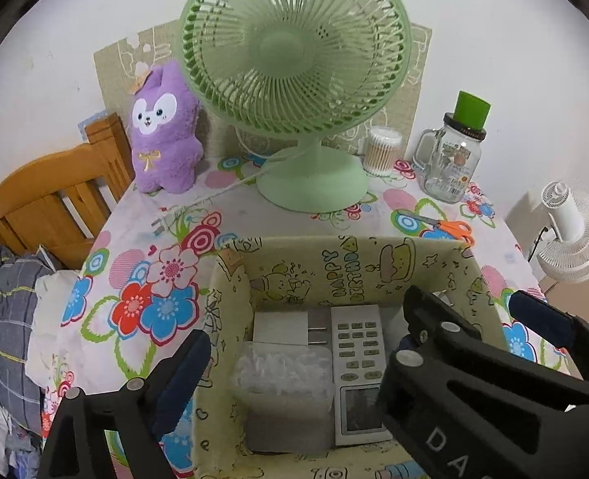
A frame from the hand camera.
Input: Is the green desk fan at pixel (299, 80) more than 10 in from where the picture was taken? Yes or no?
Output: No
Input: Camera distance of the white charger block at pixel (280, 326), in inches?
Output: It's 7.8 in away.
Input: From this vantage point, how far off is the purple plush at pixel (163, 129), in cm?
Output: That's 31.3 cm.
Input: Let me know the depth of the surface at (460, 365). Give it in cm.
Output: Looks like 5.7 cm.
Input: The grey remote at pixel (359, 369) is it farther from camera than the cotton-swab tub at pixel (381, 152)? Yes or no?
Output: No
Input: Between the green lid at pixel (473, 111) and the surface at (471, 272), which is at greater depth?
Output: Probably the green lid at pixel (473, 111).
